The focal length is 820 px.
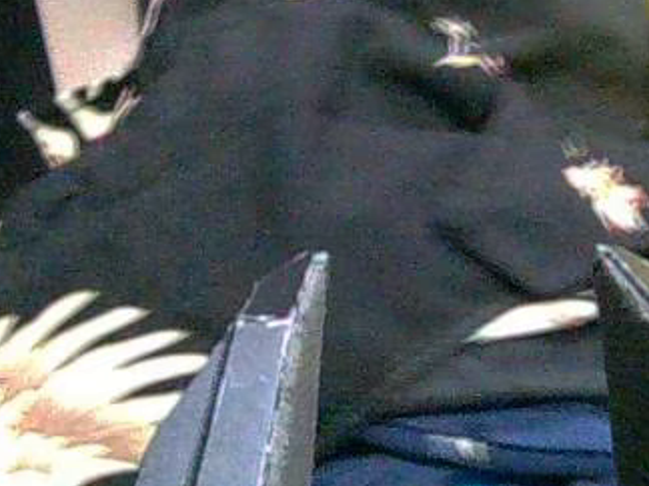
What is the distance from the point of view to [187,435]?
0.254 ft

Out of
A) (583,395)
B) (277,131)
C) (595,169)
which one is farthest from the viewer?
(595,169)

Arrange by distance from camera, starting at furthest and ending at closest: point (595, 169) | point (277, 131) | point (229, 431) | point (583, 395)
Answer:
point (595, 169)
point (277, 131)
point (583, 395)
point (229, 431)

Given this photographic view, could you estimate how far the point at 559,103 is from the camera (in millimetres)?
235

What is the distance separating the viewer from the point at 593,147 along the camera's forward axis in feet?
0.76

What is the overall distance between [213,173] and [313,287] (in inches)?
3.95

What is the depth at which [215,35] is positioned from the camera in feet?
0.73

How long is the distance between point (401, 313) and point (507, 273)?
27 millimetres

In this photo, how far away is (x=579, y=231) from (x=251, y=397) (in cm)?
14.2

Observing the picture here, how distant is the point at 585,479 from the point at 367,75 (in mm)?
109

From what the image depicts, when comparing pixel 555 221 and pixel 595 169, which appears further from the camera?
pixel 595 169

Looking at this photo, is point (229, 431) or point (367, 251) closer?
point (229, 431)

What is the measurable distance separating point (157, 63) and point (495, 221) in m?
0.11

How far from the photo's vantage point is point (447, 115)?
21.3 cm

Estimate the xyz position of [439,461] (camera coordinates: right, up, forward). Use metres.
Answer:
(0.025, -0.046, 0.177)

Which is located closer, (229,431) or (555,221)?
(229,431)

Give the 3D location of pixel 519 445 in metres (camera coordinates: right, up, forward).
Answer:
(0.040, -0.041, 0.168)

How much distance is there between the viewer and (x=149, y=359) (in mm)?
194

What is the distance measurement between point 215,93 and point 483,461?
0.354 feet

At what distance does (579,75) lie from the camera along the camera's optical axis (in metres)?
0.24

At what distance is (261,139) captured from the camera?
0.20m

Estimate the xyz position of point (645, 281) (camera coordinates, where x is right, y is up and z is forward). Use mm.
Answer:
(38, -4, 95)

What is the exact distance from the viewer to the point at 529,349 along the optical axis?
0.584ft
